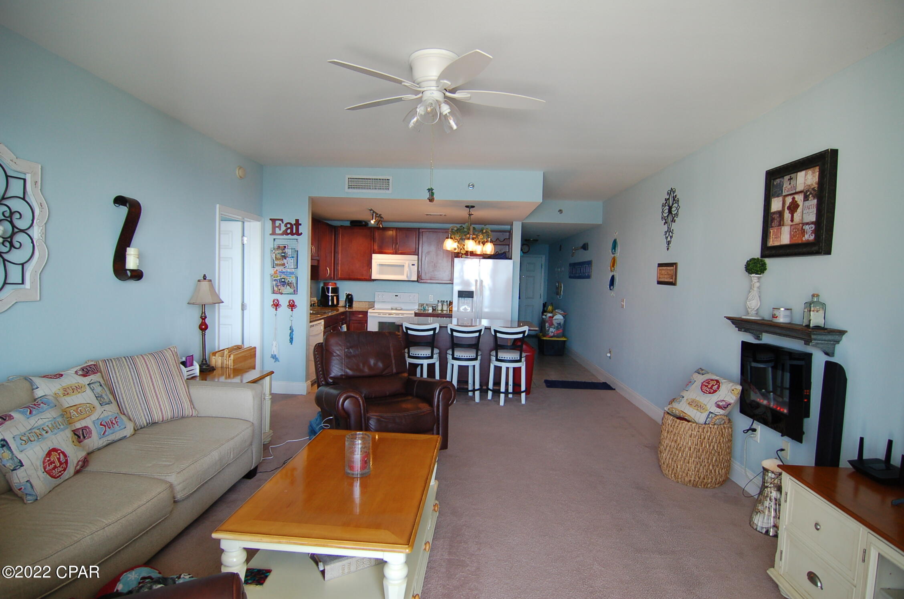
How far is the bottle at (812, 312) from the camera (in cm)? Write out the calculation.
Endpoints: (815, 293), (813, 327)
Real size ~ 20.3 cm
Size in the image = sqrt((815 - 813)**2 + (327 - 293)**2) = 34 px
Focal length ~ 450 px
Depth = focal length * real size / size in the image = 450 * 20.3 / 34 = 268.7 cm
